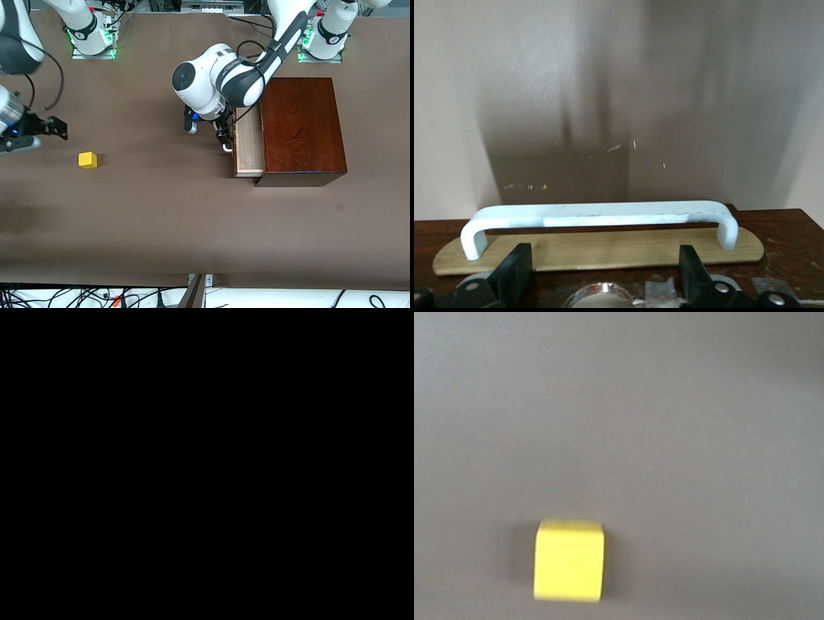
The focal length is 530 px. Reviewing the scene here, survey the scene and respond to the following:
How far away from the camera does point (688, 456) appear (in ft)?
1.415

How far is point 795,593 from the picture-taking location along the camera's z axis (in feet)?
1.449

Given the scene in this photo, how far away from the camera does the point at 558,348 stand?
16.60 inches

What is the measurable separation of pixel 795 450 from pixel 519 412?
0.221 meters

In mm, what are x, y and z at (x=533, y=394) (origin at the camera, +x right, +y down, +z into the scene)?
(-70, -57, 423)

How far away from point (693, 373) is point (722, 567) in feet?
0.516

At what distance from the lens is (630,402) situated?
0.427 metres

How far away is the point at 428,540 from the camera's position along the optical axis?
1.395 ft

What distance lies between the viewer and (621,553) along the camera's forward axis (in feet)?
1.423

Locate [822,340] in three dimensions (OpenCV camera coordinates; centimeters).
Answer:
(15.5, -9.5, 43.1)

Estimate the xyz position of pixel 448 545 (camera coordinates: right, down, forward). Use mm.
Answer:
(-143, 67, 426)

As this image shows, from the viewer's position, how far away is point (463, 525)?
1.398 feet

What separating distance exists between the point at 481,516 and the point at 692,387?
0.655 ft

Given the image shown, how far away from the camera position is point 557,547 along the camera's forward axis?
382mm

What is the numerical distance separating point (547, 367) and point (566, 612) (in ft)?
0.664

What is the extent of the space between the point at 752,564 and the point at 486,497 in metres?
0.224

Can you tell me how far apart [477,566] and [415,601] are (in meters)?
0.063

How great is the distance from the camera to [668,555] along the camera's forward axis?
1.428 ft
